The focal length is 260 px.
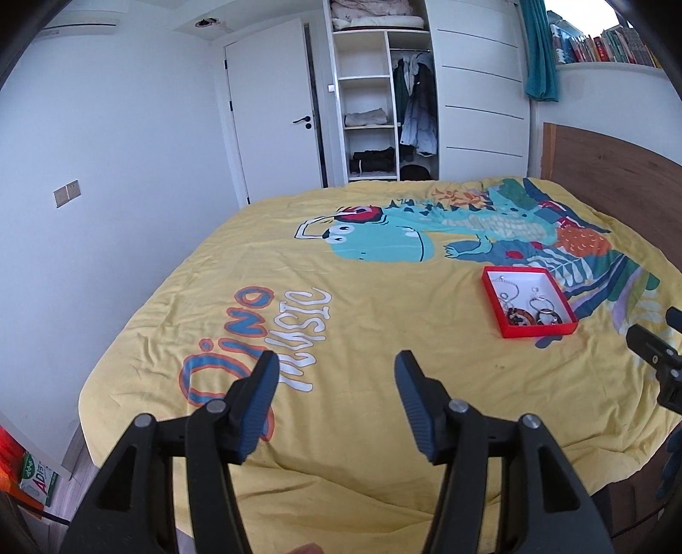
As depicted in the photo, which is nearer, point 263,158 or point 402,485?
point 402,485

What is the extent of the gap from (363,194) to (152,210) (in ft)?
4.547

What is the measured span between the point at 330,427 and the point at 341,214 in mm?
859

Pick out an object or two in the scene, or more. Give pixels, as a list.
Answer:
- floor (64, 490)

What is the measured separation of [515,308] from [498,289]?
0.259 ft

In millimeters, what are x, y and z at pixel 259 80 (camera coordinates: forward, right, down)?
(1692, -688, -1820)

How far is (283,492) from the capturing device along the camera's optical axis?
0.256m

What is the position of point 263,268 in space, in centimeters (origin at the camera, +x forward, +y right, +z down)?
(75.4, -21.9, -5.5)

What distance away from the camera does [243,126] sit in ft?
6.556

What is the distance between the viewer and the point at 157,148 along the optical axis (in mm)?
1317

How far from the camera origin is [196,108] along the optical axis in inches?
63.22

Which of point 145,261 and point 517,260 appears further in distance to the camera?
point 145,261

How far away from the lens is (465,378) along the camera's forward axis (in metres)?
0.396

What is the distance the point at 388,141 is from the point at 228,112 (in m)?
1.536

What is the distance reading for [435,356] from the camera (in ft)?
1.464

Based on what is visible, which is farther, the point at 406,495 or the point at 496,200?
the point at 496,200

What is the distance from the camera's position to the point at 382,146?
1897 mm

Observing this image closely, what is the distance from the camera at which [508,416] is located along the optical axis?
1.029 ft
